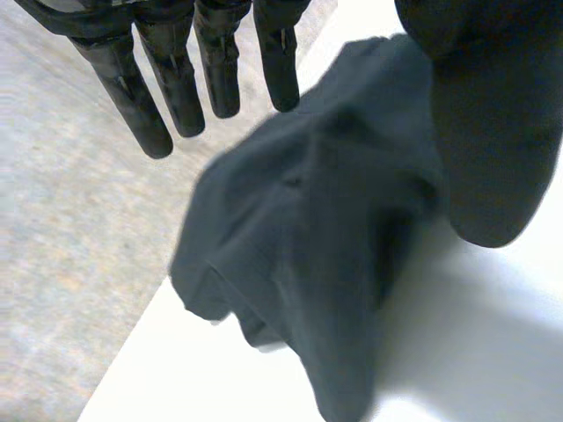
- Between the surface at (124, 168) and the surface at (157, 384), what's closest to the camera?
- the surface at (157, 384)
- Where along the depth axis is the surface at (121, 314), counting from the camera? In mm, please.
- 669 mm
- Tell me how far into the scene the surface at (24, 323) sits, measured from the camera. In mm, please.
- 599 mm
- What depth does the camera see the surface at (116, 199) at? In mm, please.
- 658 mm
